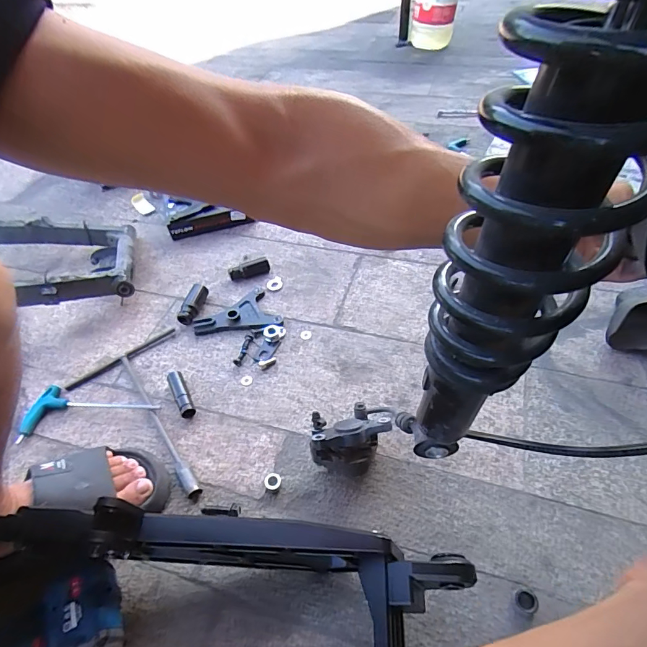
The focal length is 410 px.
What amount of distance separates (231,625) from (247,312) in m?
0.444

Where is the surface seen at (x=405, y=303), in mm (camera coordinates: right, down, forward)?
(140, -33, 703)

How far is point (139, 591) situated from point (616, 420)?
617mm

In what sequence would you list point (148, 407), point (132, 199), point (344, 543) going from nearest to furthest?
point (344, 543) < point (148, 407) < point (132, 199)

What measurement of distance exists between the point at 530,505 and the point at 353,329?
0.347 m

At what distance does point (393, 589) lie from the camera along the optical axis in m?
0.339

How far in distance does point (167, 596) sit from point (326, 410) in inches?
11.21

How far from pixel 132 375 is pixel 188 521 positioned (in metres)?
0.324

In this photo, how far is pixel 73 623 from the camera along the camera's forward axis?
0.369 meters

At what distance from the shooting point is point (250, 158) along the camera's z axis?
252 millimetres

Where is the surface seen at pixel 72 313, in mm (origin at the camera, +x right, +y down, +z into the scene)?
(-443, -15, 734)

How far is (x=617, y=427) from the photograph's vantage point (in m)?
0.523

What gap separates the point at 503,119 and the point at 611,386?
60.2 cm

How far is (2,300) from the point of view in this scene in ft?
0.876

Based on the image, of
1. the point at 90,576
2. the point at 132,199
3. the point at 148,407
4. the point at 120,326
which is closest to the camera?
the point at 90,576

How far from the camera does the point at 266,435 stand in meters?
0.553

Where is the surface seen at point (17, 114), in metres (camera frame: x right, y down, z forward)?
(-0.145, -0.098, 0.203)

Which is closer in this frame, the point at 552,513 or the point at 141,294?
the point at 552,513

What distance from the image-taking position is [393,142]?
10.72 inches

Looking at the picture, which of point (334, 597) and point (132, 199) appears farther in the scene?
point (132, 199)

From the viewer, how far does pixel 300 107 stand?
0.839 feet

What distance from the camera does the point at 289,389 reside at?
60.3cm

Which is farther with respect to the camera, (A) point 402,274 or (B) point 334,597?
(A) point 402,274
